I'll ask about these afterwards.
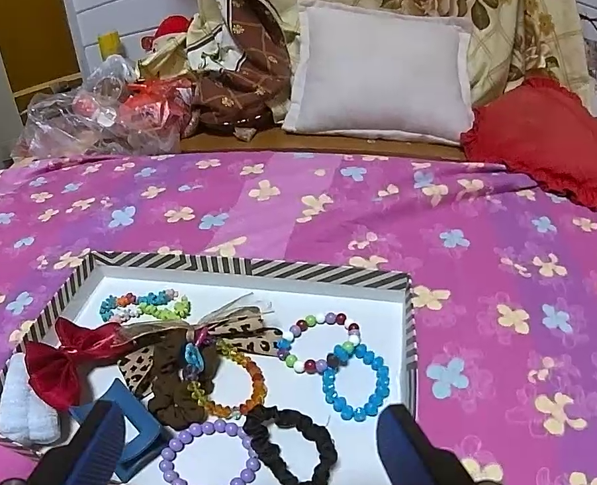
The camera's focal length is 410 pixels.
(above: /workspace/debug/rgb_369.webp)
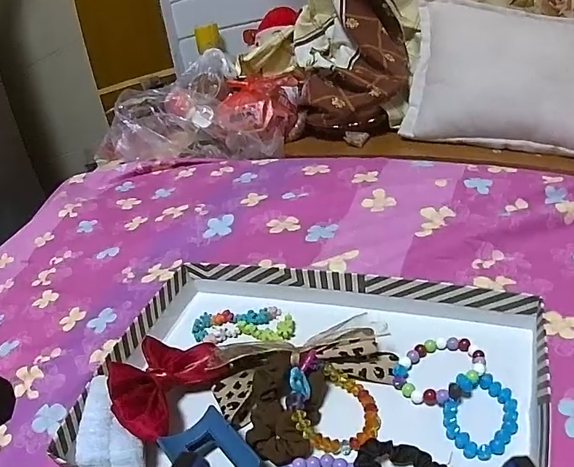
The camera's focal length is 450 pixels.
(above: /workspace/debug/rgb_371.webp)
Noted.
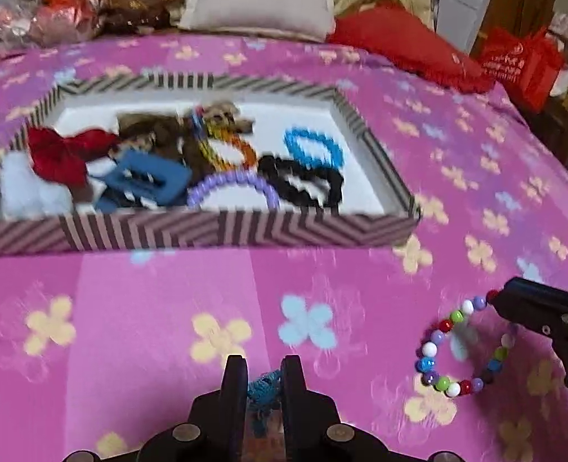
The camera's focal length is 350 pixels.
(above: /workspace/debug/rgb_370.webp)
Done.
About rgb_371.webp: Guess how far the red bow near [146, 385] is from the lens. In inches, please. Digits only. 12.1
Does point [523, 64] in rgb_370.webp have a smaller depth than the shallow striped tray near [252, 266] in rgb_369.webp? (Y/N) N
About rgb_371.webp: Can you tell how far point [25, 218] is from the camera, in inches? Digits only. 52.7
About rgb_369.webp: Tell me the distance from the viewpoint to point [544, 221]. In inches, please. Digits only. 19.3
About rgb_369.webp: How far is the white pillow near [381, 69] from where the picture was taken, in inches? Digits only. 32.0
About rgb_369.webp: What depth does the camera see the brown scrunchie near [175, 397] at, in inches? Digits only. 10.5
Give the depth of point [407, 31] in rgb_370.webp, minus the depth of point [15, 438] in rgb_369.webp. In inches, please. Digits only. 19.9
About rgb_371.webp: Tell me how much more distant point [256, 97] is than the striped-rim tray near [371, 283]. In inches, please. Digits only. 22.0
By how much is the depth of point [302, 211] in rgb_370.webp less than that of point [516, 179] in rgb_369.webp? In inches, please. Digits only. 13.3
